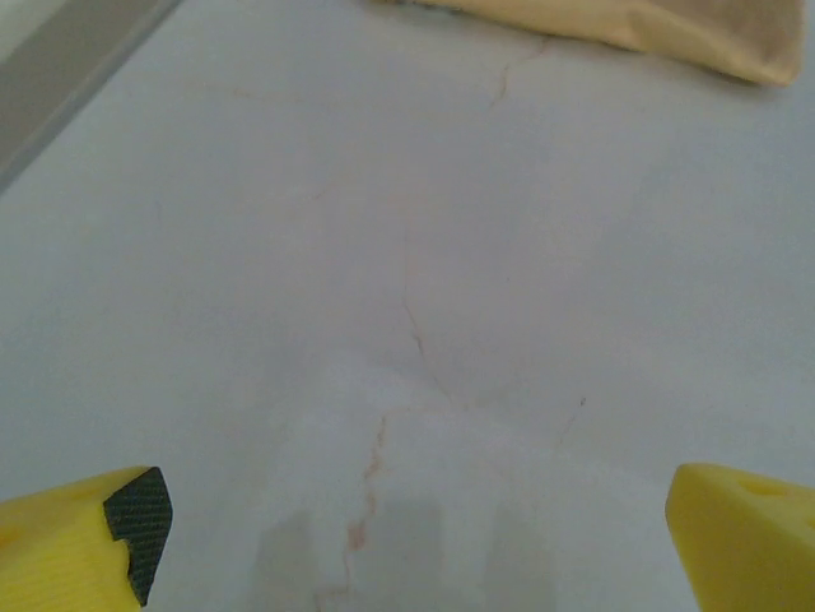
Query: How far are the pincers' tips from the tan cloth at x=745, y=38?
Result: 0.274 meters
